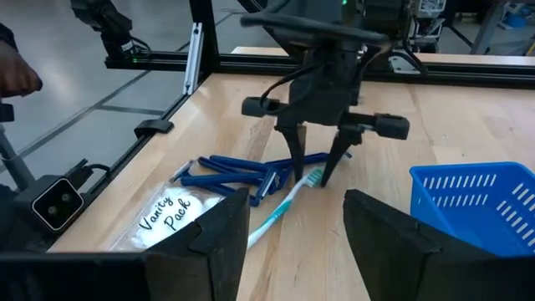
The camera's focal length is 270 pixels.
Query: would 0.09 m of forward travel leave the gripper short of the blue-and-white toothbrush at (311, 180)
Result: Yep
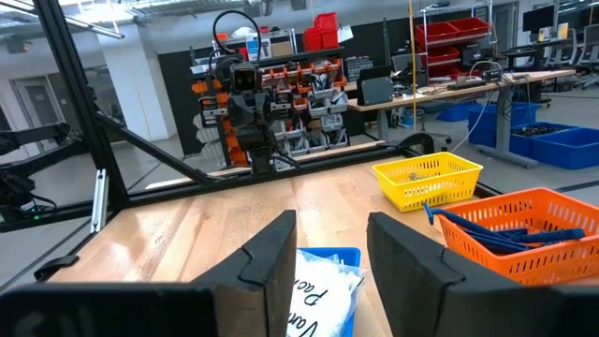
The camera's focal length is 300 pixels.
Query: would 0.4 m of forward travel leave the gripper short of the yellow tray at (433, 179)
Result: Nope
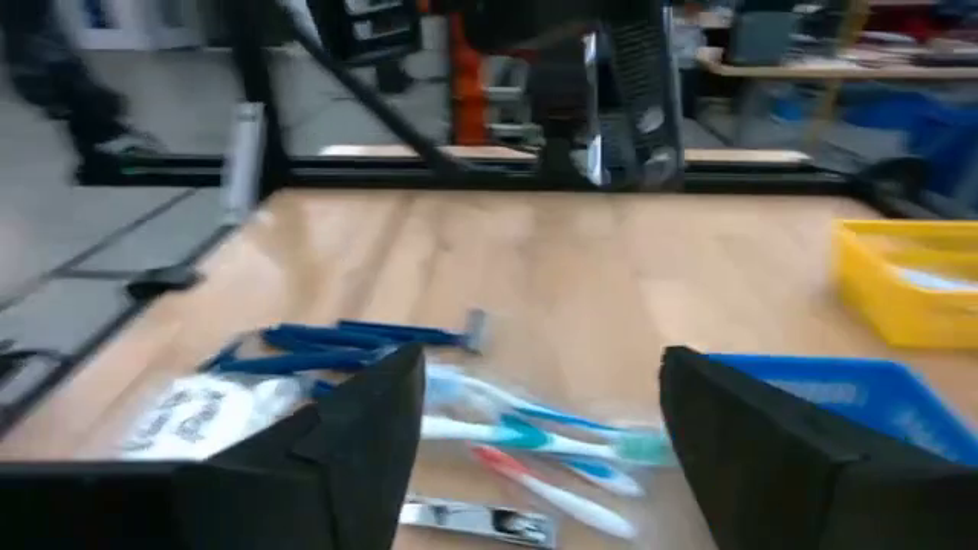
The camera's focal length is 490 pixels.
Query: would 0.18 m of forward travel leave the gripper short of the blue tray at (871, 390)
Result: Nope
